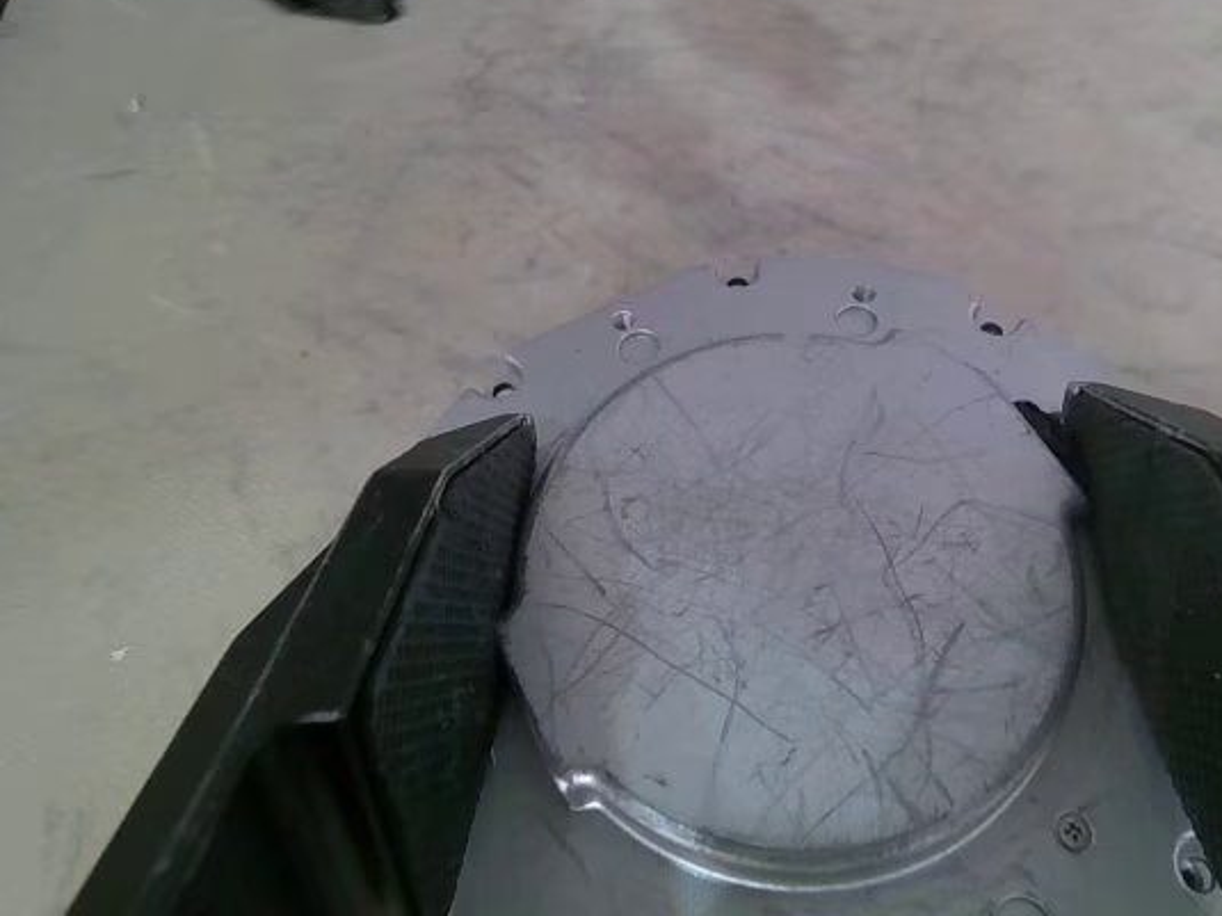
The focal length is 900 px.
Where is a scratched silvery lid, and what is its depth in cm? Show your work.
Pixel: (793, 629)
Endpoints: (511, 624), (1081, 595)
Apparent span = sqrt((1081 - 511)^2 + (624 - 595)^2) = 571 px
Real span: about 5.6 cm
Distance from the camera = focal length * real span / apparent span = 900 * 5.6 / 571 = 8.8 cm
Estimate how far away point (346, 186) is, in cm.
18.9
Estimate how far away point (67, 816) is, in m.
0.12
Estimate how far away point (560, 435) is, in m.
0.10
